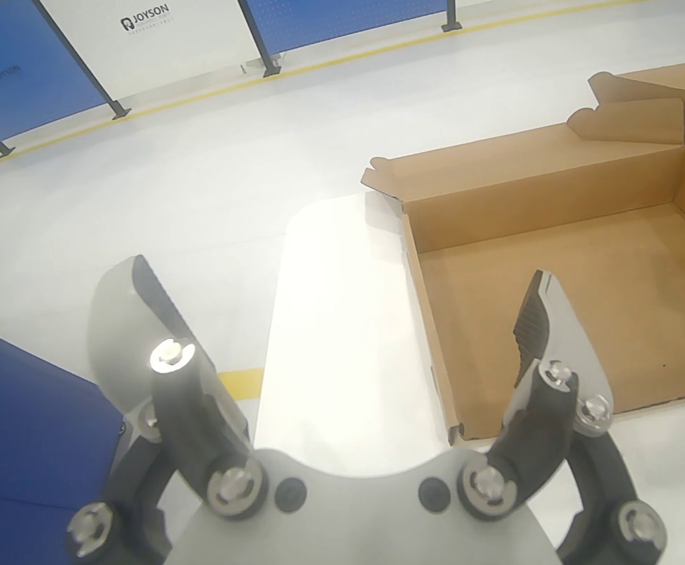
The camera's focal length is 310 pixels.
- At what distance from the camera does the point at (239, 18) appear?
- 219.4 centimetres
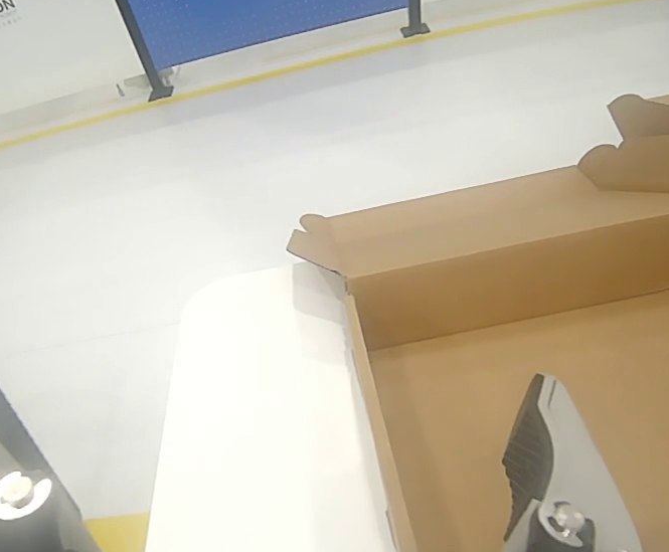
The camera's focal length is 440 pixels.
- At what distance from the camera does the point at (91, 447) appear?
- 109.1 centimetres
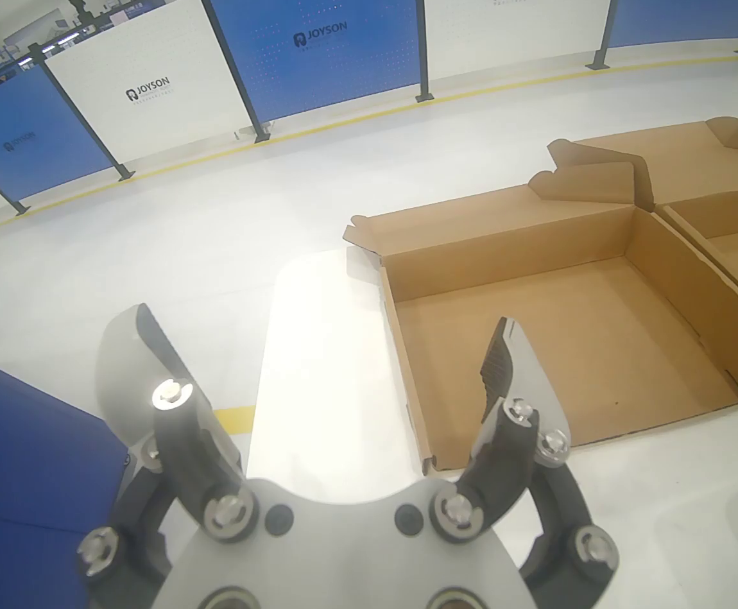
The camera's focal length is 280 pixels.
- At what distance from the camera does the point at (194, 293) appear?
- 144.5 centimetres
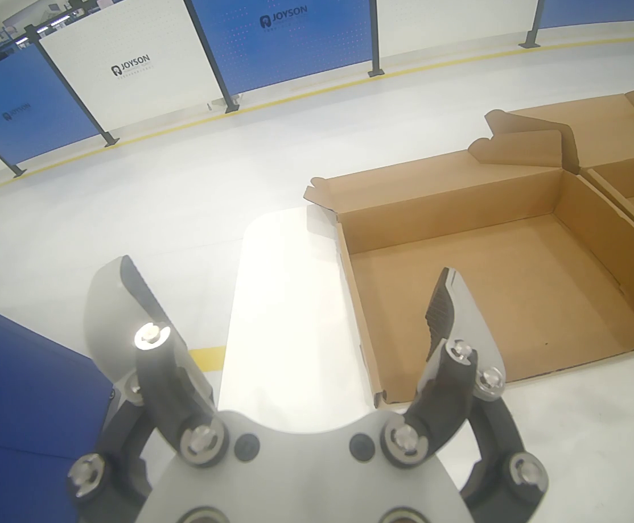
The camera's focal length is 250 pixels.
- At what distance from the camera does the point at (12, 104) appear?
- 234.4 centimetres
